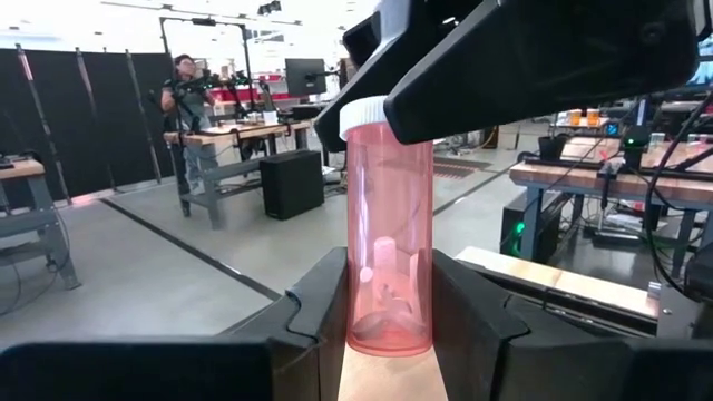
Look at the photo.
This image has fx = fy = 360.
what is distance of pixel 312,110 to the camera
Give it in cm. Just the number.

414

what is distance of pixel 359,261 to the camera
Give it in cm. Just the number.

9

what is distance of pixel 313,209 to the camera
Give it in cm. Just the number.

369

